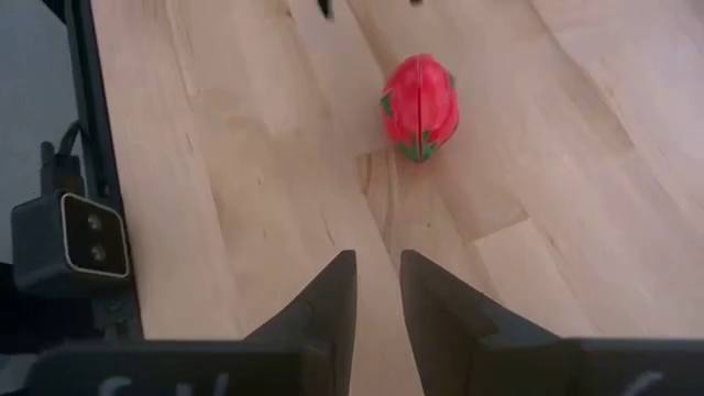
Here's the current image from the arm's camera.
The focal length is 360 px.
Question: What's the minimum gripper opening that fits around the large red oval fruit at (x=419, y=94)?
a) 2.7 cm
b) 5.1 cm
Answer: b

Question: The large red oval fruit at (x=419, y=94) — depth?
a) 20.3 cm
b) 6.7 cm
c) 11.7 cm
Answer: a

